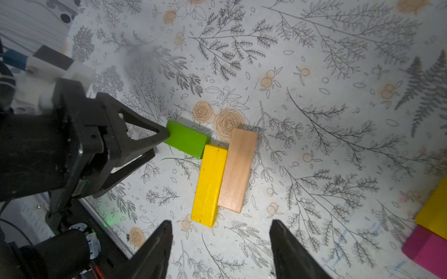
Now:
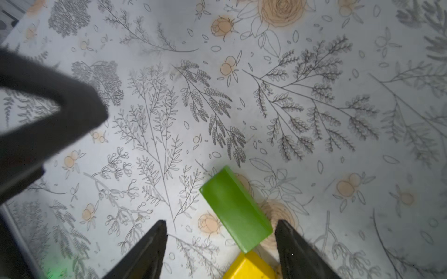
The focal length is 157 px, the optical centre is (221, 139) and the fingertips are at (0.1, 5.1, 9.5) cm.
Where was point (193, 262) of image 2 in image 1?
[188, 169]
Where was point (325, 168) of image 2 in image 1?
[251, 75]
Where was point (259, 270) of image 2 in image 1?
[215, 147]
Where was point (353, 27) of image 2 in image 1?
out of view
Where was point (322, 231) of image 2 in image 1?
[260, 115]
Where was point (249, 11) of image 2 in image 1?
[182, 1]
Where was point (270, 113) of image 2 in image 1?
[210, 55]
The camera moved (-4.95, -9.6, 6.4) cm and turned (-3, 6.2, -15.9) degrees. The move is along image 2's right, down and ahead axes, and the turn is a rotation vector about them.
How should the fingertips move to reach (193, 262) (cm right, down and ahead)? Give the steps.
Match in image 1: (188, 169)
Lens distortion: small
With the camera's turn undone = (188, 169) rotated by (3, -6.2, 15.9) degrees = (164, 149)
Parallax in y = 149 - 262 = -113 px
Pixels from centre = 149 - 139 = 10 px
Depth = (focal length * move down - pixels from centre * move ahead) / parallax = (157 * (-9.6) - 10 * 6.4) / (-113) = (-1507.2 - 64) / (-113) = -1571.2 / (-113) = 13.9 cm
Right of the camera ≈ -2.5 cm
Down from the camera ≈ 10.2 cm
Offset = (right, down, depth) - fingertips = (-2.5, 10.2, 13.9) - (0.1, 5.1, 9.5) = (-2.6, 5.1, 4.4) cm
Between the fingers? no
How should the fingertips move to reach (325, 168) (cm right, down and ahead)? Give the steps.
Match in image 1: (251, 75)
Lens distortion: small, but non-square pixels can throw off triangulation
Estimated depth ≈ 12.9 cm
Right of the camera ≈ 8.6 cm
Down from the camera ≈ 2.2 cm
Offset = (right, down, depth) - fingertips = (8.6, 2.2, 12.9) - (0.1, 5.1, 9.5) = (8.5, -2.9, 3.4) cm
Between the fingers? no
